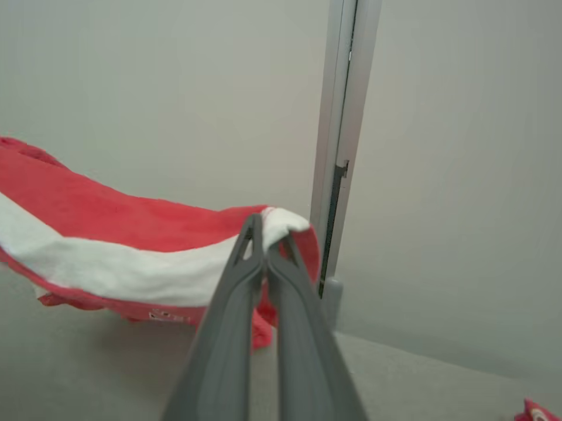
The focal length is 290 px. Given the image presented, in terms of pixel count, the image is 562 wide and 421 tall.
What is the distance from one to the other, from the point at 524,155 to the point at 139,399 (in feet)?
1.933

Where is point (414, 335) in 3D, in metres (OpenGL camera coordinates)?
(0.280, -0.262, -0.610)

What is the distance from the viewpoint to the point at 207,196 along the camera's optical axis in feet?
2.025

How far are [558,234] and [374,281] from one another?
11.83 inches

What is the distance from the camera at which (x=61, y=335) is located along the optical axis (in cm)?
33.9

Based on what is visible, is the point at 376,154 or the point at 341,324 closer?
the point at 376,154

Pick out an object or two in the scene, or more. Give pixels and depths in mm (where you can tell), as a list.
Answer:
- grey post [341, 146]: 503 mm
- white band [100, 269]

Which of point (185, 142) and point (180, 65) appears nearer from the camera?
point (180, 65)

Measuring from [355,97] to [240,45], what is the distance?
0.695ft

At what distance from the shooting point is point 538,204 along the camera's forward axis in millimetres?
445

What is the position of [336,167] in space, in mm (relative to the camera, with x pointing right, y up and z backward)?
(100, 79, -519)

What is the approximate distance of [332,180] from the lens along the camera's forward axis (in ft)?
1.740

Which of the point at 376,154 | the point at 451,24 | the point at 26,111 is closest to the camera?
the point at 451,24

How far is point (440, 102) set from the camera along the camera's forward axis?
1.416 feet

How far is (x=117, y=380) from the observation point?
295 millimetres

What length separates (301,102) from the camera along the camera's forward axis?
0.489 metres

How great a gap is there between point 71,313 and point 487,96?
0.658 meters

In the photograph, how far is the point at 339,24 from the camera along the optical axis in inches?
16.97
